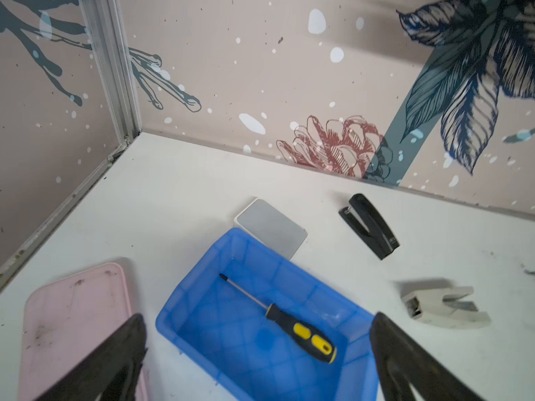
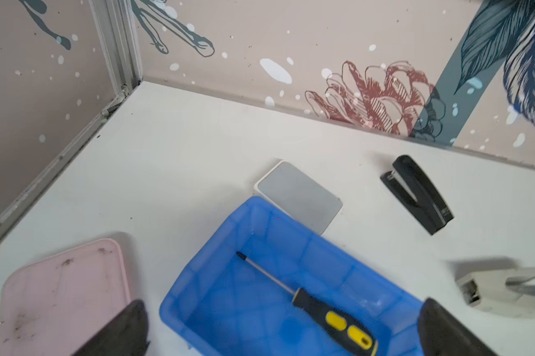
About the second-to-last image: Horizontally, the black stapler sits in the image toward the right.
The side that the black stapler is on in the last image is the right.
